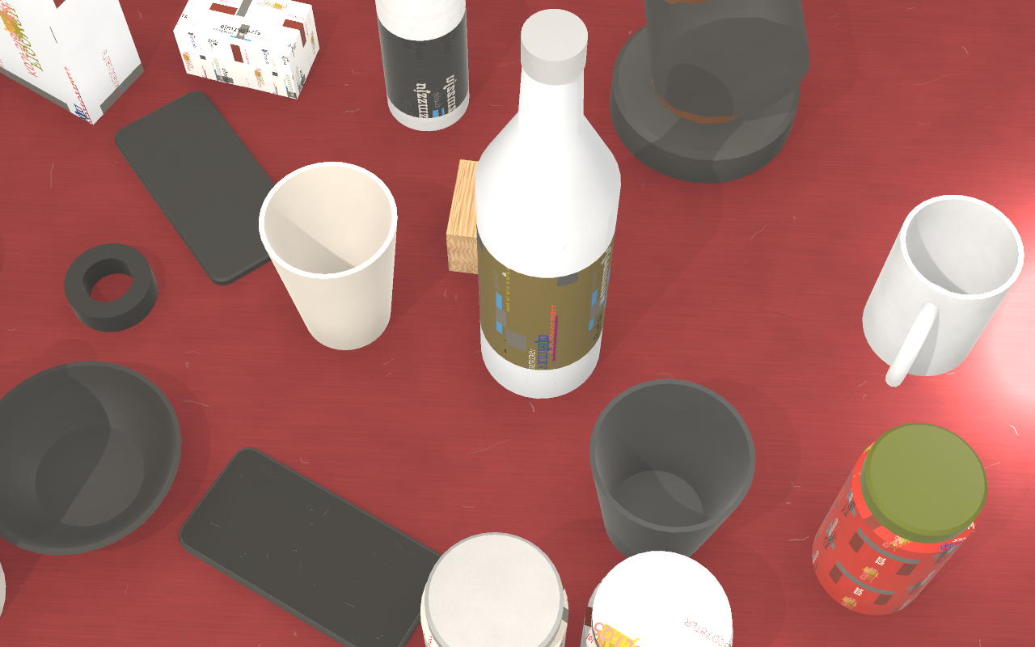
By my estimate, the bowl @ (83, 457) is 847mm from the camera.
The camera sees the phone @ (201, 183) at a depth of 937mm.
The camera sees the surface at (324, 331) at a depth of 863mm.
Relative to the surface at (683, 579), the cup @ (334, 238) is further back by 168mm.
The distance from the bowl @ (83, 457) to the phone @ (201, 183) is 204mm.
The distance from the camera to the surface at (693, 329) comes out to 896mm.
